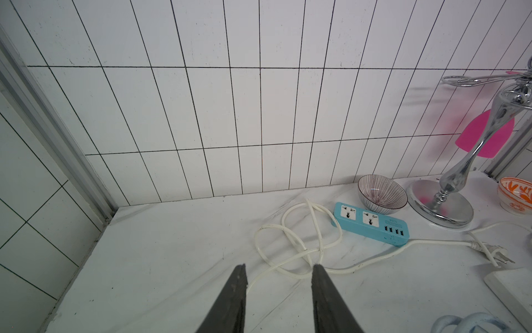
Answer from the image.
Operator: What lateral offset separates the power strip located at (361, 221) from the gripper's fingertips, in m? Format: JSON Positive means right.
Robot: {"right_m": 0.189}
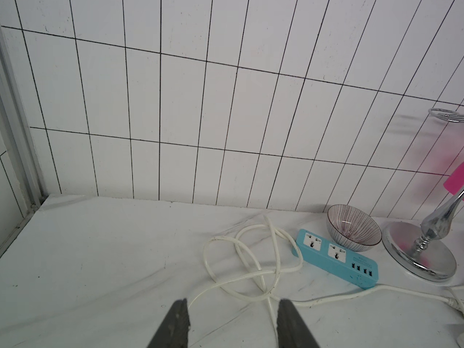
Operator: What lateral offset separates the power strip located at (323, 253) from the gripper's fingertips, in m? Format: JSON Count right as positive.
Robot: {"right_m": 0.184}
